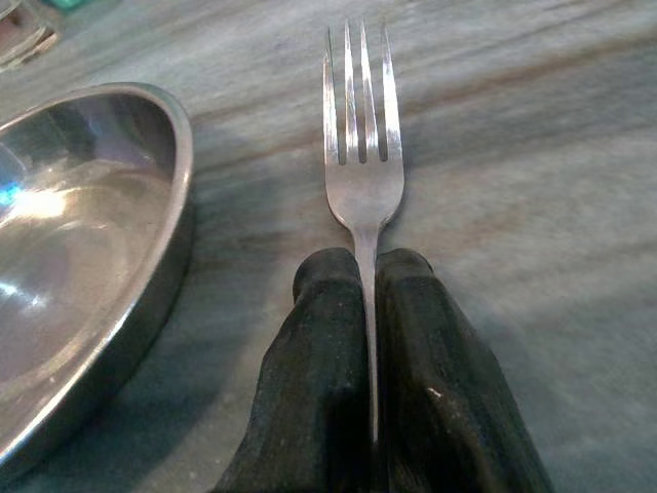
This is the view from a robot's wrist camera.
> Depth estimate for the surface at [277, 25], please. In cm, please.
Approximately 19.9 cm.
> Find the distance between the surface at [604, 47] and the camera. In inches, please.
Approximately 4.7 in.
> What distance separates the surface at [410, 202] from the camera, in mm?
Close to 114 mm.
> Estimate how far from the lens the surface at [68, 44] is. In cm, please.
Close to 29.0 cm.
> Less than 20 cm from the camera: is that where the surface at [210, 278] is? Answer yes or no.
yes
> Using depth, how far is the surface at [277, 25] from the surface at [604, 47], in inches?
Straight line: 5.5 in.
